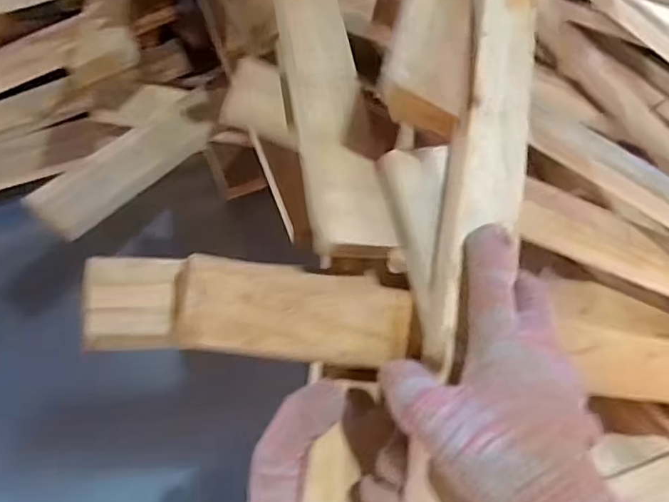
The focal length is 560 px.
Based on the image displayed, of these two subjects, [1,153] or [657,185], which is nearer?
[657,185]

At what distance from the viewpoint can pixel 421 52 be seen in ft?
1.157

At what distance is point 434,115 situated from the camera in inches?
13.68

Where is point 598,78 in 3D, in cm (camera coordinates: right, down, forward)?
(27.9, -18.3, 58.7)

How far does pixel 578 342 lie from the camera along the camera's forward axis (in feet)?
1.367

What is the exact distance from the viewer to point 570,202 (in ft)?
1.570

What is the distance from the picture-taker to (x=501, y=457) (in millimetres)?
267

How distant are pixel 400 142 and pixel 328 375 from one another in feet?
0.618

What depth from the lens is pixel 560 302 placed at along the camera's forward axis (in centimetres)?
45.3

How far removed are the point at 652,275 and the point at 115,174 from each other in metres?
0.474

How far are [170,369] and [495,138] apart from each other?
1.243 ft

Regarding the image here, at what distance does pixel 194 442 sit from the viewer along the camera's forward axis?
54.8cm

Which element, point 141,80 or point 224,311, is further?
point 141,80

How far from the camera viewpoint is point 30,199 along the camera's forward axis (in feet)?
1.492

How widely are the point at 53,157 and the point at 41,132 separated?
1.23 inches

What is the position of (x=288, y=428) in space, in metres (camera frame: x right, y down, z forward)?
(-0.026, 0.101, 0.321)

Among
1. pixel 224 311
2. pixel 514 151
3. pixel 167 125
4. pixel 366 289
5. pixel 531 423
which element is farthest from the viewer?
pixel 167 125

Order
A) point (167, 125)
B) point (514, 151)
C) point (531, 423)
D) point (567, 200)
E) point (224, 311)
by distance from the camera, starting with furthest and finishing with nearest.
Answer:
point (167, 125) → point (567, 200) → point (514, 151) → point (224, 311) → point (531, 423)

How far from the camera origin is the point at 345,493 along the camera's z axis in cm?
31.4

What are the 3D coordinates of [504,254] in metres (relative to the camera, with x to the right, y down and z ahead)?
(0.102, 0.002, 0.335)

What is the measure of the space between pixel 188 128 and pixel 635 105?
462mm

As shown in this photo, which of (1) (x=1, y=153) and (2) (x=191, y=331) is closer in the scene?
(2) (x=191, y=331)

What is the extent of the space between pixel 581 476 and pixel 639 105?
46.2 cm
